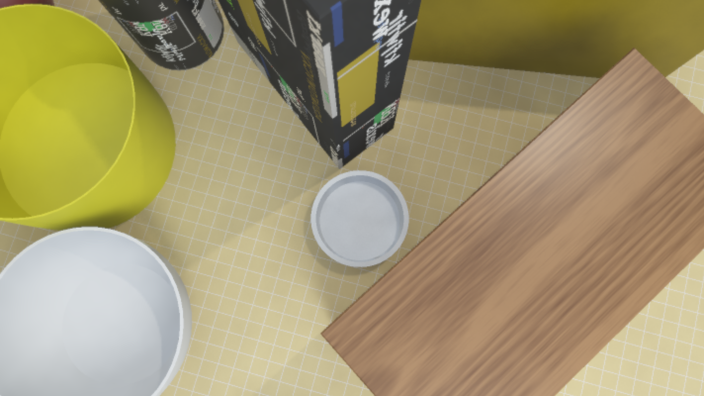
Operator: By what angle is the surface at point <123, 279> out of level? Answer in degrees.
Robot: Roughly 0 degrees
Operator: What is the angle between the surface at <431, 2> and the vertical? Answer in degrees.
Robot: Roughly 0 degrees
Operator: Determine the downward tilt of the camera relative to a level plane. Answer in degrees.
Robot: Roughly 78 degrees
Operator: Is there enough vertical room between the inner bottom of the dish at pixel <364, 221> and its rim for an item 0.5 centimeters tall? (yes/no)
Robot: Yes
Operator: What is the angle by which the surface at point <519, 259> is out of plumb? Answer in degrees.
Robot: Roughly 90 degrees
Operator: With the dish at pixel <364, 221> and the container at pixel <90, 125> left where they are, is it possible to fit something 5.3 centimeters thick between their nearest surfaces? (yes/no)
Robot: Yes
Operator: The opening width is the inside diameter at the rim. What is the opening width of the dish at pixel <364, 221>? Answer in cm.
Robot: Roughly 6.2 centimeters
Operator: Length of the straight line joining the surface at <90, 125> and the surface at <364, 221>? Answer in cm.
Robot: Roughly 21.6 centimeters
